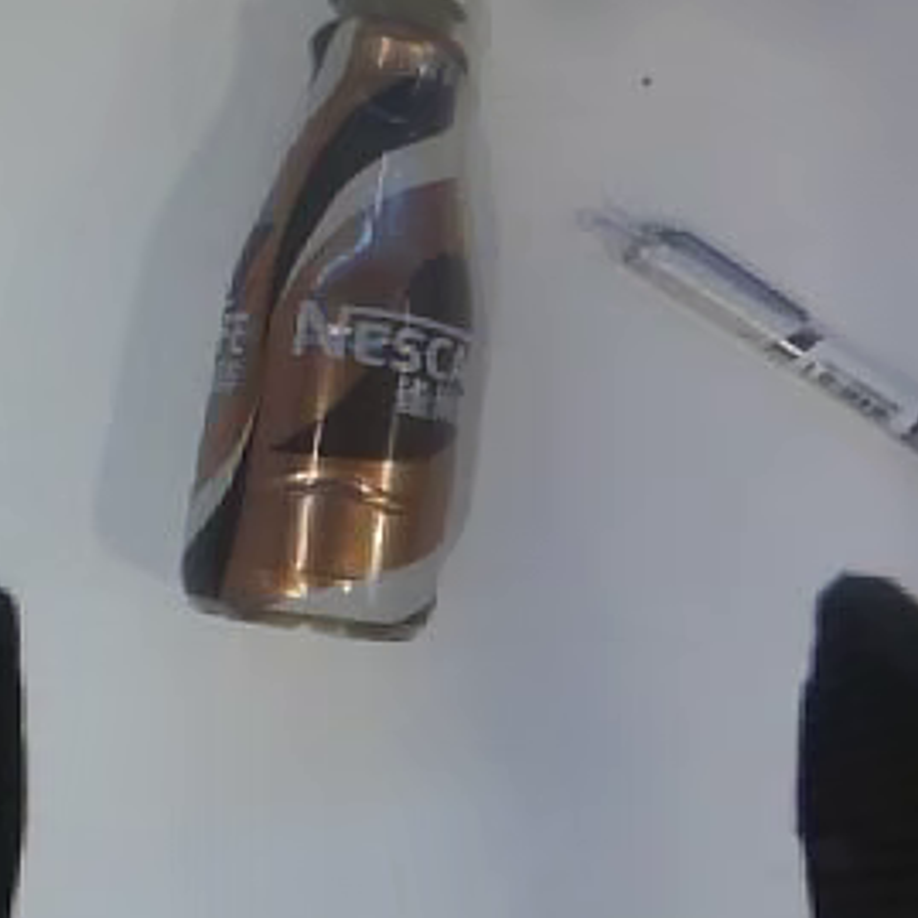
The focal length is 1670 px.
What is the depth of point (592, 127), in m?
0.428
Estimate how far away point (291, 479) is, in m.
0.353
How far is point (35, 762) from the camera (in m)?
0.394
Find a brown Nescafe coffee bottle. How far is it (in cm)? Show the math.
Location: (325, 486)
Opposite edges: (242, 255), (468, 293)
Size in the image = √((468 − 242)² + (293 − 255)²) = 229 px
Physical size ≈ 5.1 cm
Depth = focal length × physical size / size in the image = 1670 × 5.1 / 229 = 37.2 cm
